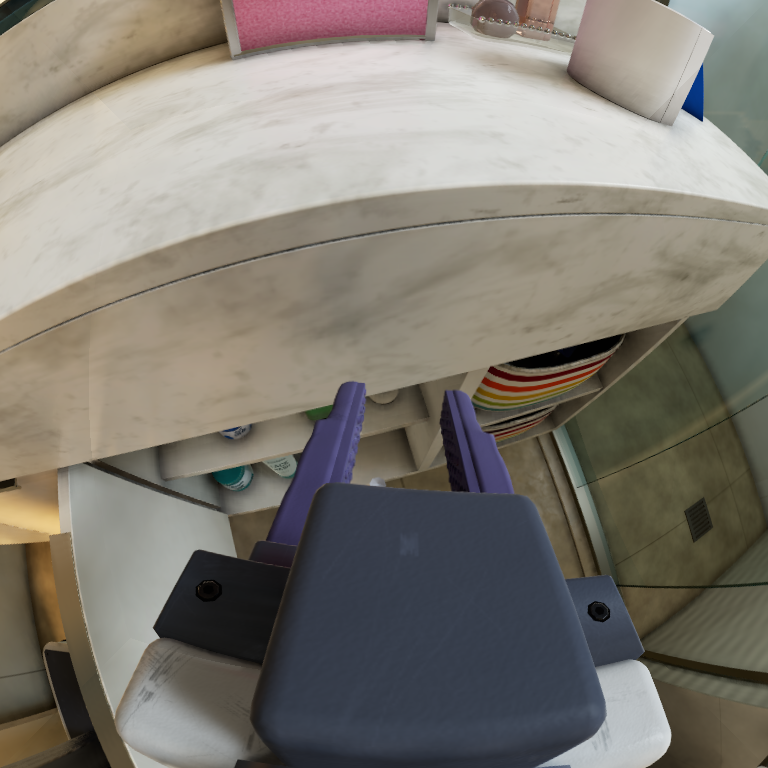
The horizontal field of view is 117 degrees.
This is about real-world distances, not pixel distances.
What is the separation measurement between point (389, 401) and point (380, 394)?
0.052 ft

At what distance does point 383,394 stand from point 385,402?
12 mm

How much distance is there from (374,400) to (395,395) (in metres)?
0.03

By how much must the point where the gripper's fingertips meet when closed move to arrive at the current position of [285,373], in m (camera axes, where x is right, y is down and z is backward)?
(-0.067, -0.015, -0.048)

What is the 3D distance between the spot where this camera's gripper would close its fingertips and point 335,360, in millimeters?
67

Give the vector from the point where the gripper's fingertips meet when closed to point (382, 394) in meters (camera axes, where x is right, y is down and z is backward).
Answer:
(-0.011, 0.006, -0.356)

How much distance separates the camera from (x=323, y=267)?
14.7 cm

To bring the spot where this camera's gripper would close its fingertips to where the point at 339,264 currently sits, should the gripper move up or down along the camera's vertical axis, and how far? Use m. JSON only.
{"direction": "up", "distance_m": 0.058}

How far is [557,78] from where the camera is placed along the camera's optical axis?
20.4 centimetres

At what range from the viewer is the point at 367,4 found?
7.47 inches

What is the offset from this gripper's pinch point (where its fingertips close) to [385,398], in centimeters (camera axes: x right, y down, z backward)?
(-0.7, 1.2, -35.4)

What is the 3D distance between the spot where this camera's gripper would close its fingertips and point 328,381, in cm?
8.6

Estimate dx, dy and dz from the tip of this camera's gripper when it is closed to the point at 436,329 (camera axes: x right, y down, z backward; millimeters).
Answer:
(22, -41, -49)

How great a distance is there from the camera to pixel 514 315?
22.7 cm

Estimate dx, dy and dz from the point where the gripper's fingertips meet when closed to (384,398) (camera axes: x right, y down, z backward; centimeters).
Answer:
(-0.8, 1.2, -35.4)

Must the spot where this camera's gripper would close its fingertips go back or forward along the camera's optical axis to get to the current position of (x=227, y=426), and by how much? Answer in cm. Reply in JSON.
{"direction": "forward", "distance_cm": 9.2}

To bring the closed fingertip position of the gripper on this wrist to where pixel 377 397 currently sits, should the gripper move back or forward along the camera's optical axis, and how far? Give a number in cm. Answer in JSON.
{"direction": "forward", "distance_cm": 35.4}

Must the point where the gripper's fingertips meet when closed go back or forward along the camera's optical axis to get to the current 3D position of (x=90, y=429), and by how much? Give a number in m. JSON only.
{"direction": "forward", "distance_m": 0.035}

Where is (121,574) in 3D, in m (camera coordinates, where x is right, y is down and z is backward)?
(-0.269, 0.195, -0.285)

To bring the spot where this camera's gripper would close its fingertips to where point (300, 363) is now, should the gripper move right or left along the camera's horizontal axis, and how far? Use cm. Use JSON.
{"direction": "left", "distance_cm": 5.6}
